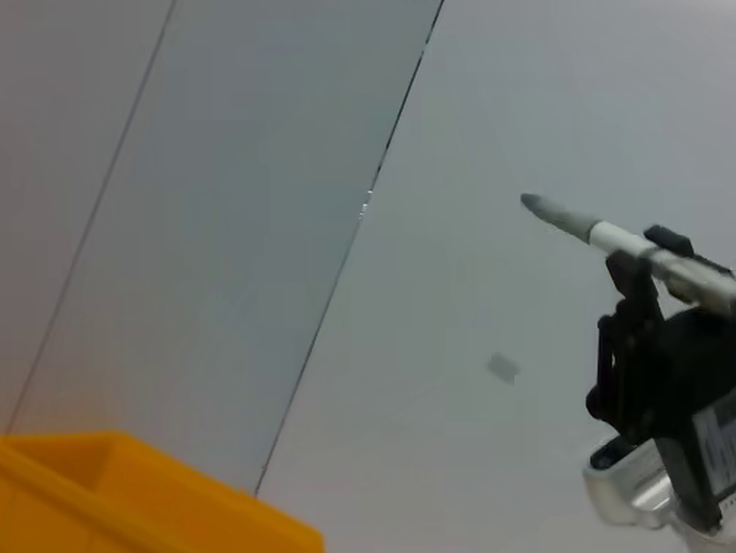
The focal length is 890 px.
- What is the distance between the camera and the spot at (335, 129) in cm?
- approximately 83.5 centimeters
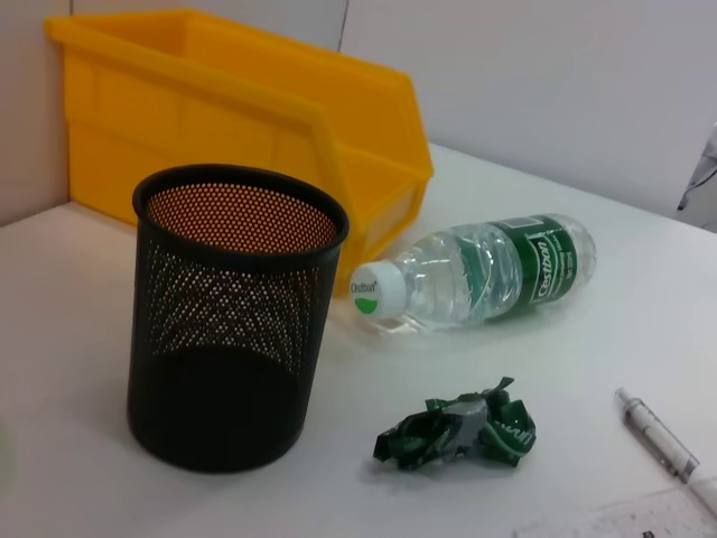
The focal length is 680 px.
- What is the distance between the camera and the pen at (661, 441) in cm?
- approximately 34.7 centimeters
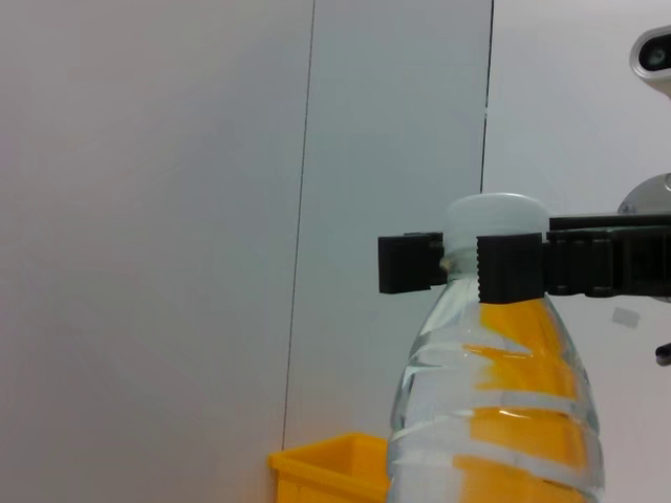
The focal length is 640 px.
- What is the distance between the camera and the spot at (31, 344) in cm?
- approximately 39.6 centimeters
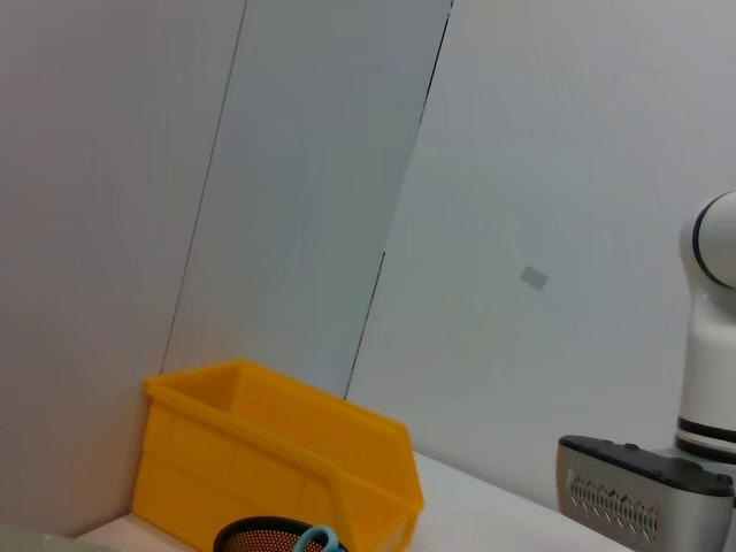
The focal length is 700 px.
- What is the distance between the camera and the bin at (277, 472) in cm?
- approximately 52.1 centimeters
